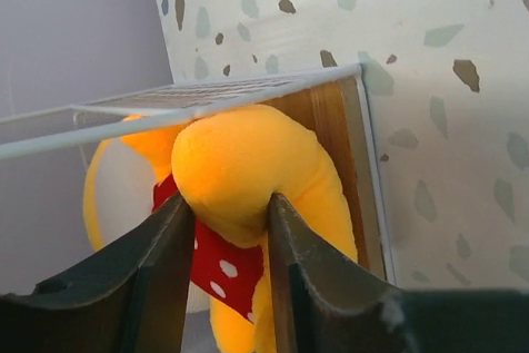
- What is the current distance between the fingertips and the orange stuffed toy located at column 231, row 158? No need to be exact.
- 0.02 m
